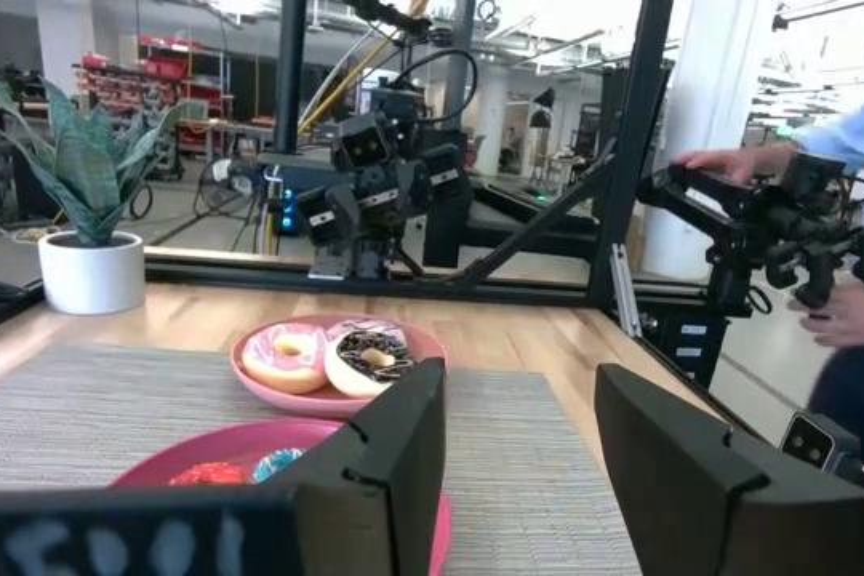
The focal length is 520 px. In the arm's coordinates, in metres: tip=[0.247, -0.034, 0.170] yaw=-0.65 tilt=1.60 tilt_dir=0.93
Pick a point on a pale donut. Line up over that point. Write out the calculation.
Pale donut: at (282, 354)
Where the gripper would land: below the image
Offset right in the image ≈ -0.161 m
Offset up in the image ≈ 0.297 m
Image right, in the arm's axes = (cos(yaw), sin(yaw)) = (cos(-0.65), sin(-0.65)) = (0.796, -0.605)
Image up, in the arm's axes = (-sin(yaw), cos(yaw)) = (0.605, 0.796)
Move = offset right · image right + offset up · image up = -0.161 · (0.796, -0.605) + 0.297 · (0.605, 0.796) = (0.052, 0.334) m
New position = tip + move = (0.247, -0.034) + (0.052, 0.334) = (0.299, 0.300) m
Length of the move = √(0.052² + 0.334²) = 0.338 m
Lined up before moving (within 0.02 m)? 0.338 ≥ 0.02, so no
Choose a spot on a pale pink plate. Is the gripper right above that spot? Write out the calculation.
Pale pink plate: at (237, 445)
Where the gripper would land: below the image
Offset right in the image ≈ -0.148 m
Offset up in the image ≈ 0.184 m
Image right, in the arm's axes = (cos(yaw), sin(yaw)) = (cos(-0.65), sin(-0.65)) = (0.796, -0.605)
Image up, in the arm's axes = (-sin(yaw), cos(yaw)) = (0.605, 0.796)
Move = offset right · image right + offset up · image up = -0.148 · (0.796, -0.605) + 0.184 · (0.605, 0.796) = (-0.006, 0.236) m
New position = tip + move = (0.247, -0.034) + (-0.006, 0.236) = (0.241, 0.202) m
Length of the move = √((-0.006)² + 0.236²) = 0.236 m
Lined up (within 0.02 m)? 0.236 ≥ 0.02, so no
